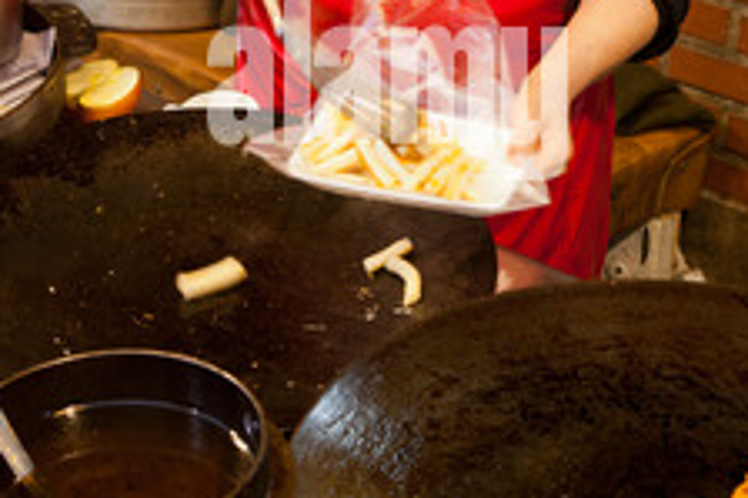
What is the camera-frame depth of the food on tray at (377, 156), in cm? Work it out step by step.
Edge pixels: (301, 138), (482, 172)
True size across the view: about 18.8 cm
Apparent size = sqrt((482 - 301)^2 + (172 - 138)^2) = 184 px
Focal length: about 1490 px
Distance from the camera = focal length * true size / apparent size = 1490 * 18.8 / 184 = 152.2 cm
